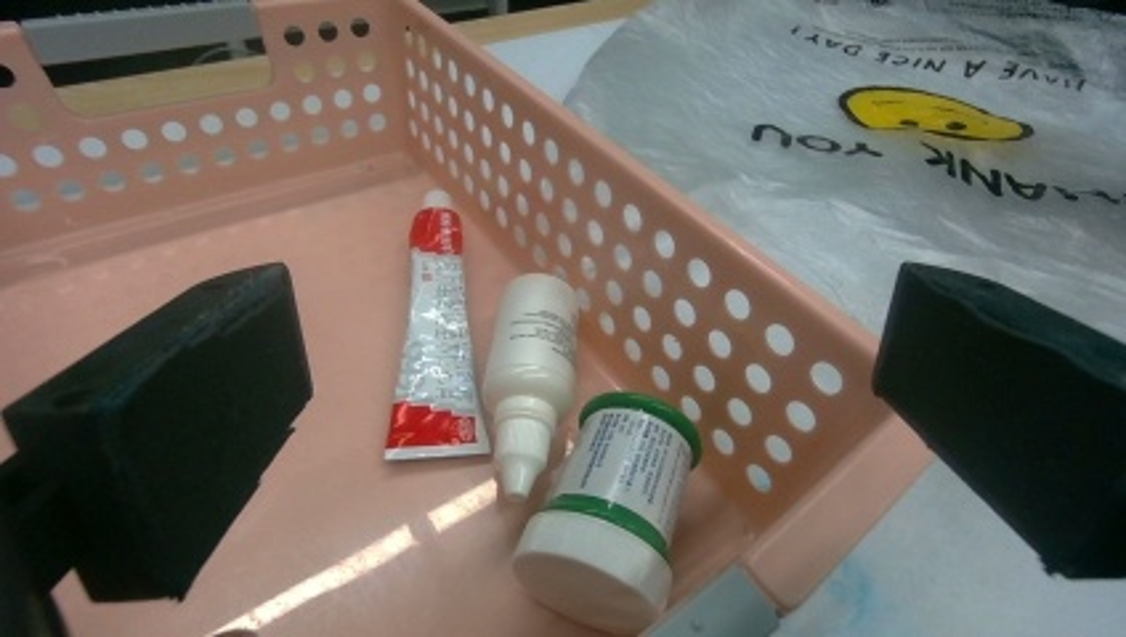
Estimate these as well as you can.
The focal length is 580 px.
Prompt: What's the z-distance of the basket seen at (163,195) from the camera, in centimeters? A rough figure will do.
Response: 26

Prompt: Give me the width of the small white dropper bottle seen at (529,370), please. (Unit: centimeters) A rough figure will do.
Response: 3

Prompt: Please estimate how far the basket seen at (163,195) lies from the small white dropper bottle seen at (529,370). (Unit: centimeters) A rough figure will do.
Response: 20

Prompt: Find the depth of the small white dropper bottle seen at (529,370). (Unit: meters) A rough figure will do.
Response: 0.19

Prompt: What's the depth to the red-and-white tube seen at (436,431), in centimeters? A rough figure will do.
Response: 19

